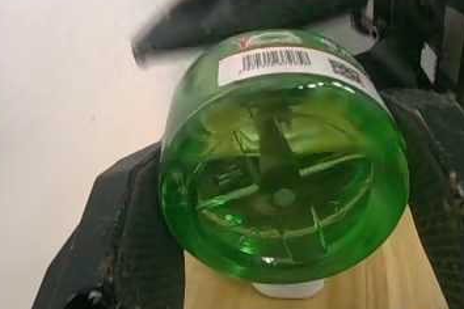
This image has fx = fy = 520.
Determine the physical width of the liquid bottle. Use centimeters. Answer in JSON.
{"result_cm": 4.3}
